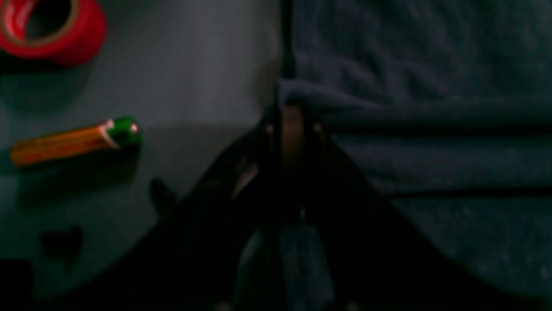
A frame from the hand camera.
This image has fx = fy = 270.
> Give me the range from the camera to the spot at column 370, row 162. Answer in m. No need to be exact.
0.14 m
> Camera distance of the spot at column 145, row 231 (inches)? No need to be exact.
5 in
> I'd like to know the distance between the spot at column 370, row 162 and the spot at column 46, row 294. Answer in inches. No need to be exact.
6 in
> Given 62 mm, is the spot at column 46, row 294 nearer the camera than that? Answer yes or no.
No
